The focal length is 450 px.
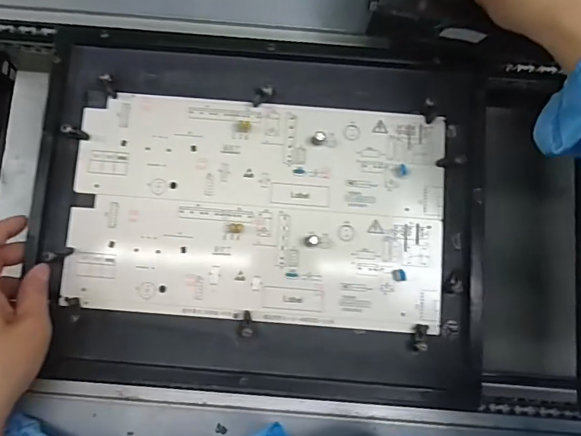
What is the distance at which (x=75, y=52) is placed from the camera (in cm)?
36.1

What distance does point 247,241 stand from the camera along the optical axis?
1.178 feet

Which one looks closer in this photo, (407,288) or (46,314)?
(46,314)

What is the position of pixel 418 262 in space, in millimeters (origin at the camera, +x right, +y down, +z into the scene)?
(100, 35, 364)

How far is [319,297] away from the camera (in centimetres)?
35.7

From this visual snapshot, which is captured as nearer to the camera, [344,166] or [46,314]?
[46,314]

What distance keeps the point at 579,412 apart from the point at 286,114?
1.063ft

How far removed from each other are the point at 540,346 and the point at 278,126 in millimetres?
340

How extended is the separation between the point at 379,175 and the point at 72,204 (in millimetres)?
247

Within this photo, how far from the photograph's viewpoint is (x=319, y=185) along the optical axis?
1.207 ft

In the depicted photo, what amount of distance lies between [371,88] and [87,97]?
0.775 feet

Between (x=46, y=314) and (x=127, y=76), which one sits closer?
(x=46, y=314)

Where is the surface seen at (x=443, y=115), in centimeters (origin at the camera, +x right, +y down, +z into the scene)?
(12.6, -8.5, 38.2)

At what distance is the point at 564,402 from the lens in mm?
390

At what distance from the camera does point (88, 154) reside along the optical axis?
357mm

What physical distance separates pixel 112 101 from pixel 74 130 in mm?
39

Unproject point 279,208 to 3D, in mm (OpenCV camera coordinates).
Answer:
(-9, -8, 363)

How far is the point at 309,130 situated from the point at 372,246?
0.106 m

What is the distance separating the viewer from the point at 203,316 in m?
0.351

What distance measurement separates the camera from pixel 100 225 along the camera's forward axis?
35.2 cm

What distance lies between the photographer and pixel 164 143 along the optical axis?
36.3 centimetres
